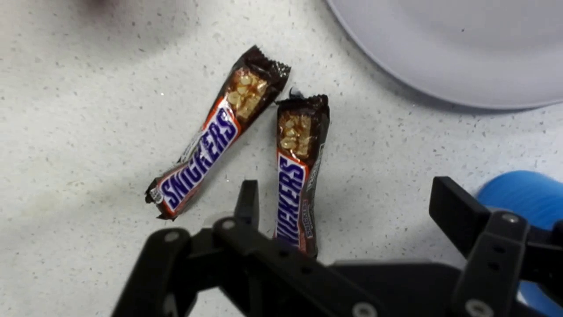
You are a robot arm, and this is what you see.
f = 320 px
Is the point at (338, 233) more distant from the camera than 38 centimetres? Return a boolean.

false

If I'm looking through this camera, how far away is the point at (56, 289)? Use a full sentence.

The distance from the camera to the point at (56, 289) comes out to 28.6 centimetres.

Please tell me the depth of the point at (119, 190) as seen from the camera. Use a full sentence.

The z-distance from the camera to the point at (119, 190) is 24.9 centimetres.

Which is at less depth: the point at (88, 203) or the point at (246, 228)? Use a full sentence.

Of the point at (88, 203) and the point at (246, 228), nearest the camera position is the point at (246, 228).

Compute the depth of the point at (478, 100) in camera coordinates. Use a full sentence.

From where the picture was taken, the point at (478, 100) is about 20.1 centimetres away.

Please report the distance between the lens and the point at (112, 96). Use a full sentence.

The distance from the camera to the point at (112, 96) comes out to 22.3 centimetres.

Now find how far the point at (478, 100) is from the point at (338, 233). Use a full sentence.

The distance from the point at (338, 233) to the point at (478, 100) is 13.6 centimetres.

